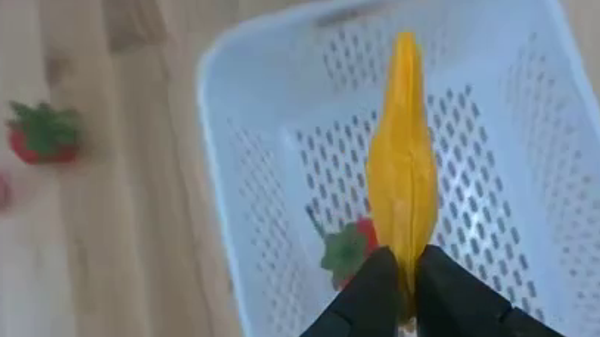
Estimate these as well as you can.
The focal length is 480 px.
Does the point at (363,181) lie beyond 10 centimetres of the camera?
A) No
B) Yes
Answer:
B
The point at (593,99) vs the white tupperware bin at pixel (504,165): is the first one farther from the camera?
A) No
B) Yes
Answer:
A
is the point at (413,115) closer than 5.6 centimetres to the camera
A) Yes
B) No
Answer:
B
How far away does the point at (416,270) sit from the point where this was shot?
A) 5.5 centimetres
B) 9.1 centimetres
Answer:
B
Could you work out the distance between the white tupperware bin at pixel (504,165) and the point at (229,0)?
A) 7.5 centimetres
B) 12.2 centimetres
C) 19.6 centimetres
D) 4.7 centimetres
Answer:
C
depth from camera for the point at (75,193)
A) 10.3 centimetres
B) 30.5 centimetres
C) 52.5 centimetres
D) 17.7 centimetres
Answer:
B
